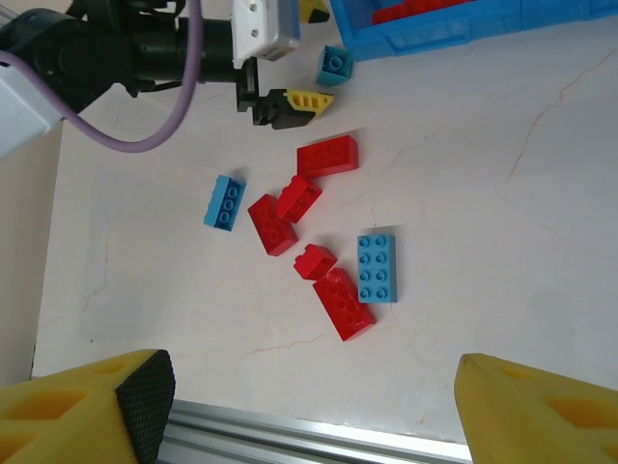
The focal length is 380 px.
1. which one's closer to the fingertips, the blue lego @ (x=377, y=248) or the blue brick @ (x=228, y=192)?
blue lego
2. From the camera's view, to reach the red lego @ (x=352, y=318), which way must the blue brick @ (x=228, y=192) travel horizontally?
right
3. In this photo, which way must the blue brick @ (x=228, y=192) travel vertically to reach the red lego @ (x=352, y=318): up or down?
down
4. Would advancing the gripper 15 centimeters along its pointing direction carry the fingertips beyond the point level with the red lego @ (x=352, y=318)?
no
